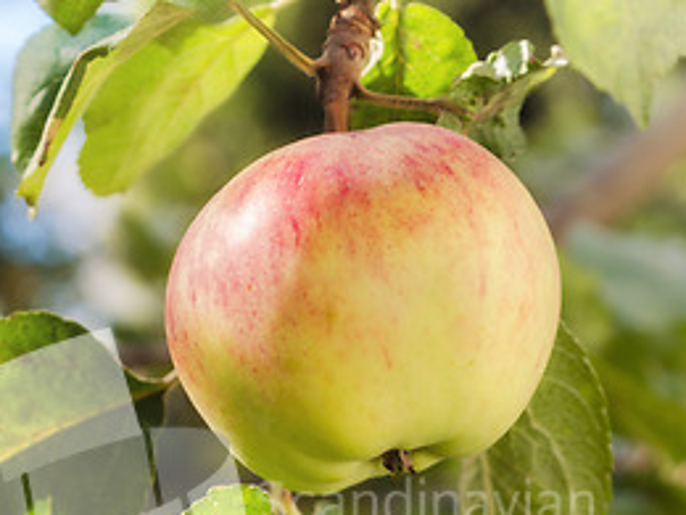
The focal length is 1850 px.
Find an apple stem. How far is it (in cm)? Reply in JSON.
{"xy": [354, 27], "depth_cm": 35.0}
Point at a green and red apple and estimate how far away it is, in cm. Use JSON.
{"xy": [365, 305], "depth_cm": 30.9}
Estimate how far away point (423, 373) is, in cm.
31.4
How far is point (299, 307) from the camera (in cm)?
31.0
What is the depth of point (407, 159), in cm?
31.7
